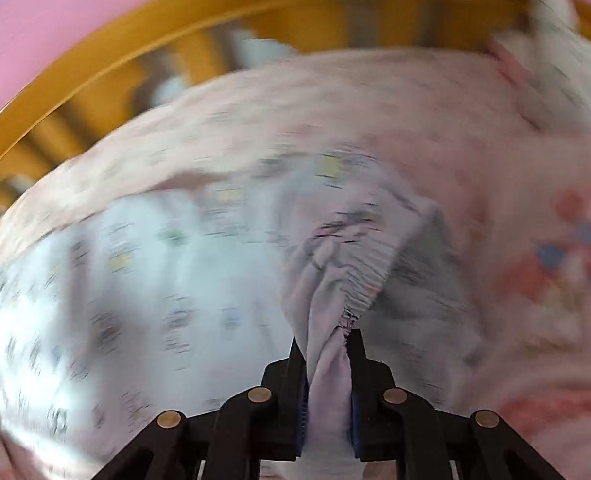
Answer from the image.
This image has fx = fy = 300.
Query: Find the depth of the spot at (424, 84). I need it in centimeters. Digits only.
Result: 30.8
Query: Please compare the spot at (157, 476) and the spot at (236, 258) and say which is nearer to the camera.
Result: spot at (157, 476)
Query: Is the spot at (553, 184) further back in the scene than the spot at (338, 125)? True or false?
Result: False.
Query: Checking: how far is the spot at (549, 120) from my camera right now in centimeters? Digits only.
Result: 24.3
